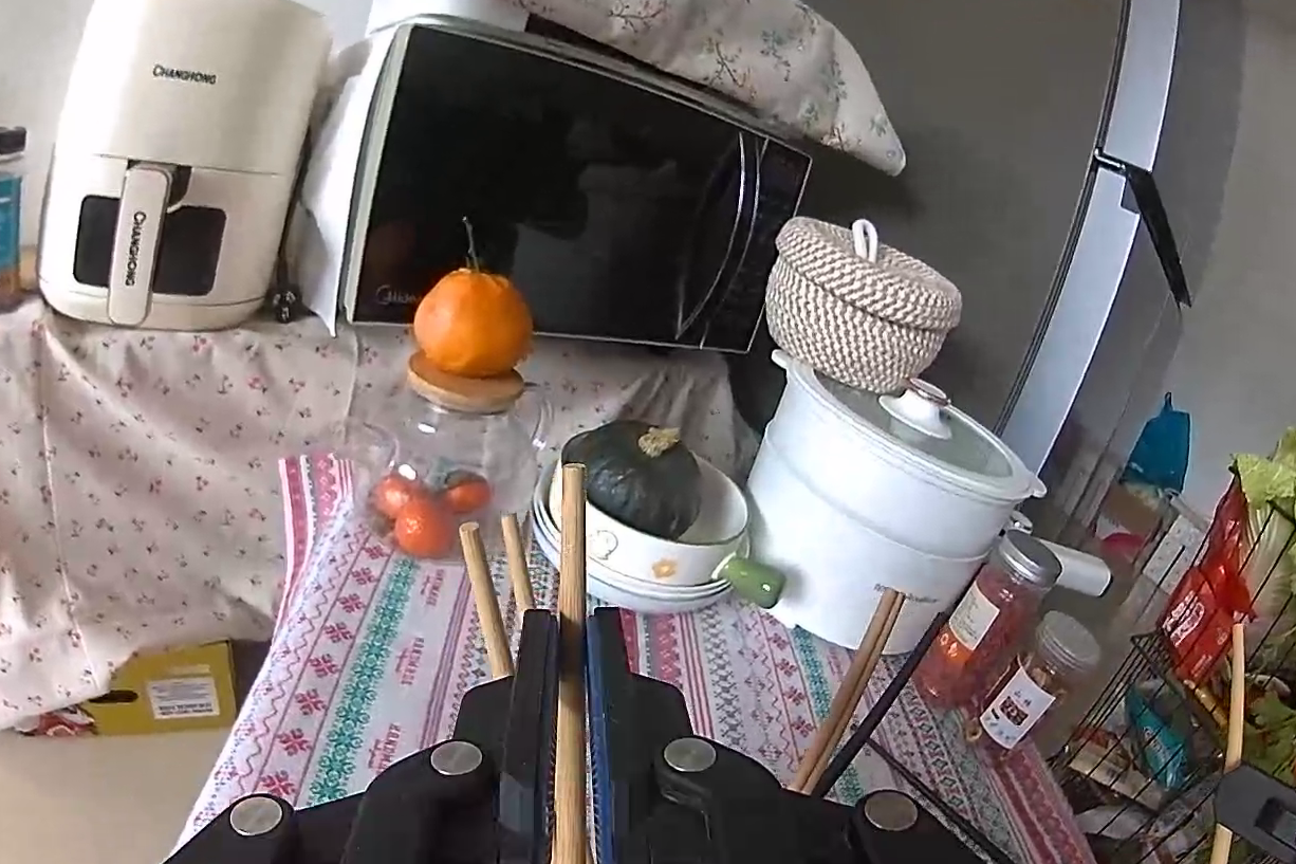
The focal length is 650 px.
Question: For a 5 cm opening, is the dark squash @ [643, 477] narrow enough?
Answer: no

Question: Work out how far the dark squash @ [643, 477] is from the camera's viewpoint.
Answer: about 45.0 cm

